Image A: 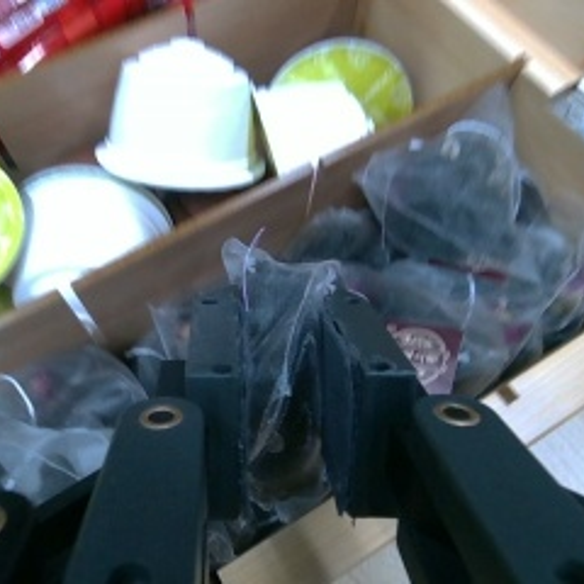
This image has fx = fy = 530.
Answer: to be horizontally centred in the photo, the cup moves right.
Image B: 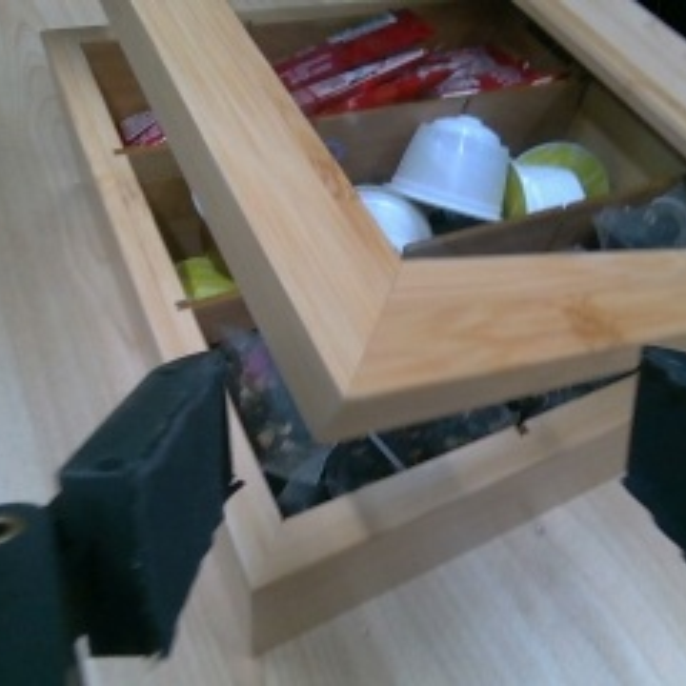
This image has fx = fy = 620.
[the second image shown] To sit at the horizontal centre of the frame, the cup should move left.
